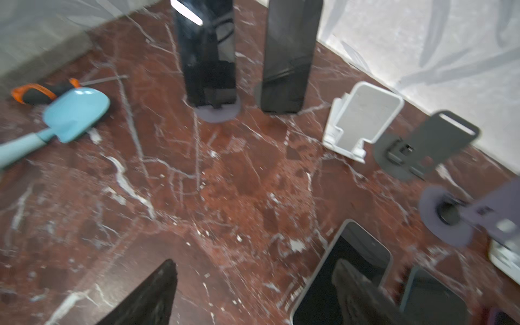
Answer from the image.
> Starting from the centre of the picture, which direction leads toward the black phone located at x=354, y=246, right or left?
Right.
> A gripper heading camera-left to come level with the black phone halts here. Which error is this, overshot or stopped short?
Overshot.
